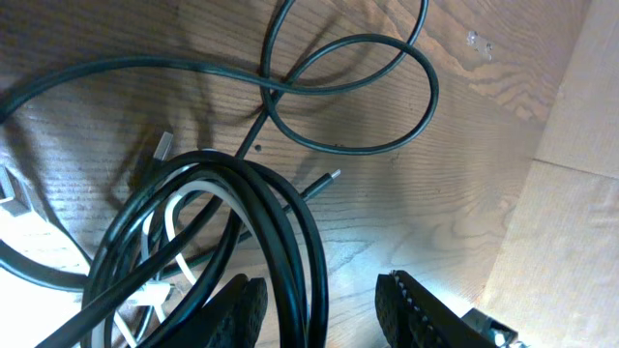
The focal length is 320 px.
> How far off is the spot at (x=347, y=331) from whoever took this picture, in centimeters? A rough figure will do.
34 cm
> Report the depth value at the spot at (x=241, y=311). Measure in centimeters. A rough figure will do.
8 cm
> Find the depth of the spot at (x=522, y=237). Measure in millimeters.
749 mm
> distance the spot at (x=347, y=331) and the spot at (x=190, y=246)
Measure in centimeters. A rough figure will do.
24 cm
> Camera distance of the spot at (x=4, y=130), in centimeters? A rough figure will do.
11 cm
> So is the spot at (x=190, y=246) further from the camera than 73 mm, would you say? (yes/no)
yes
